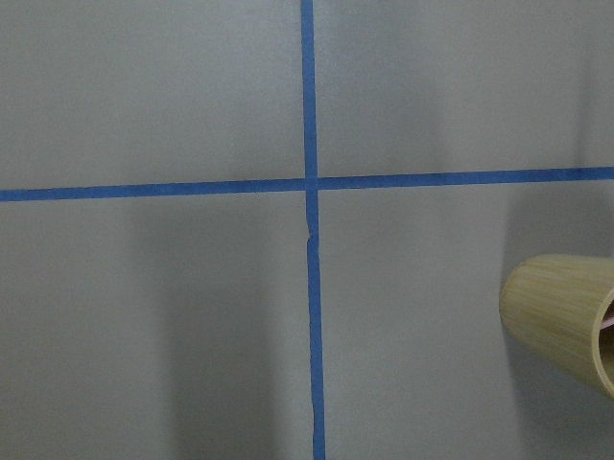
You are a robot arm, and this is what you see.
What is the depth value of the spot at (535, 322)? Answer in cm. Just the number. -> 29.4
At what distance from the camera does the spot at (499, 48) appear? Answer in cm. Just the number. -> 35.6
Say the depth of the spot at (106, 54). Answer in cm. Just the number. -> 36.9
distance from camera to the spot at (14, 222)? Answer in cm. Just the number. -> 37.3
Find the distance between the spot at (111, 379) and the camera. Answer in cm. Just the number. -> 37.1
